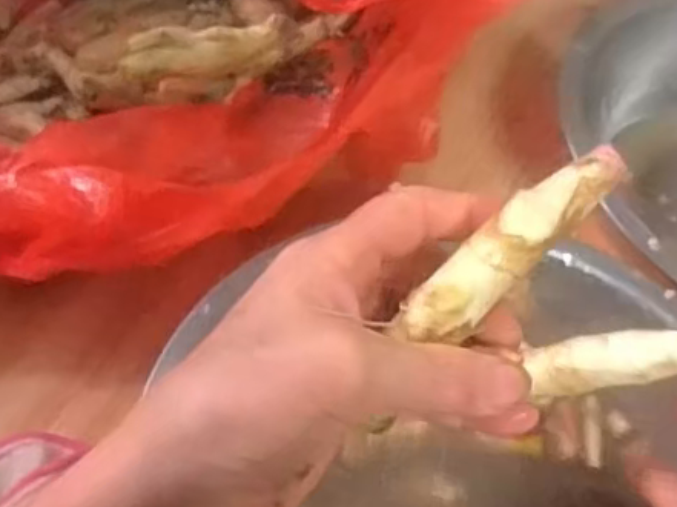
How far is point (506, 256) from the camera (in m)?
0.270
